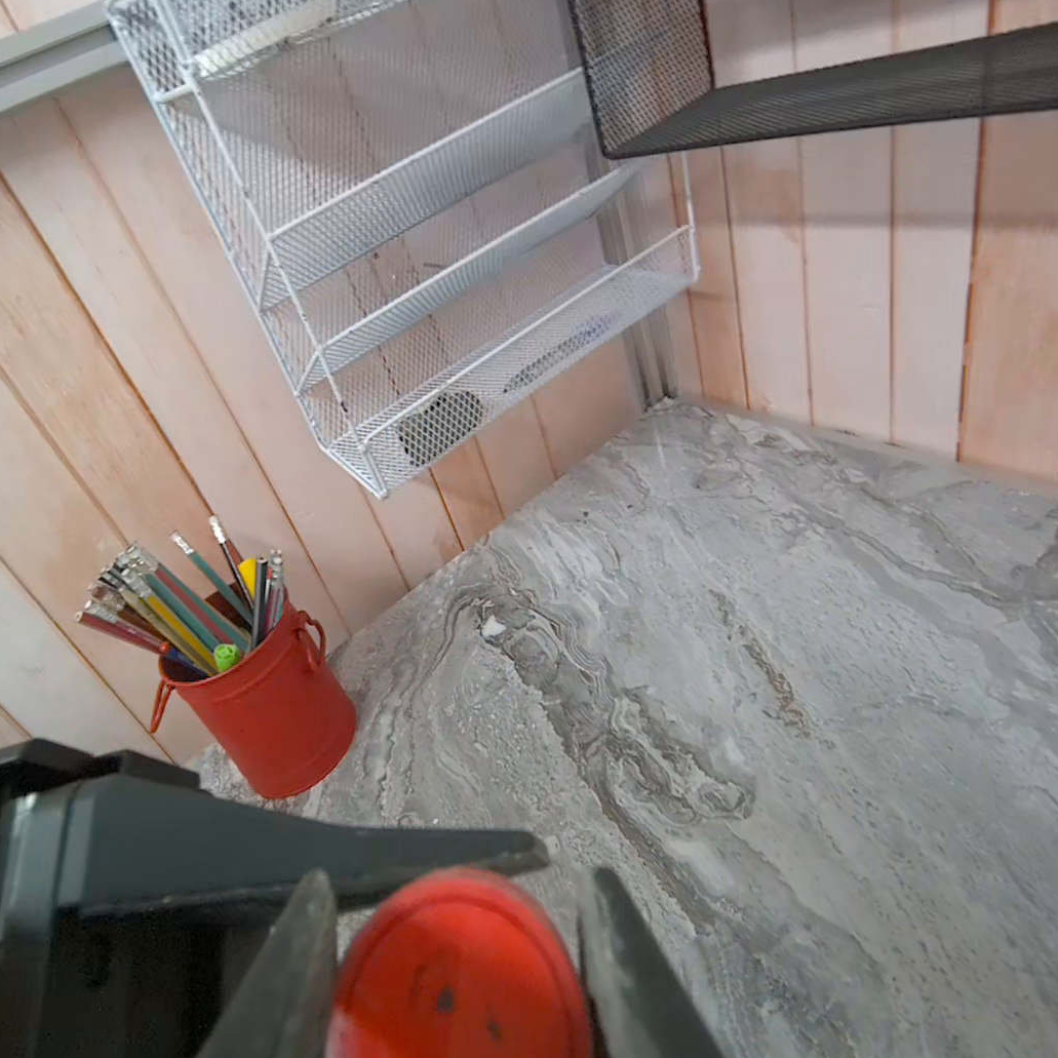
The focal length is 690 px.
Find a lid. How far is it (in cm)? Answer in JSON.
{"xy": [458, 1044], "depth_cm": 7.6}
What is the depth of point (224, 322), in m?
0.539
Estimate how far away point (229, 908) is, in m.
0.117
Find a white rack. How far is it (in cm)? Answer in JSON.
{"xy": [267, 30], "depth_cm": 37.3}
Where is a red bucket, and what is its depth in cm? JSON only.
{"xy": [273, 710], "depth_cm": 45.5}
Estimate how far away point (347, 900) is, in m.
0.128
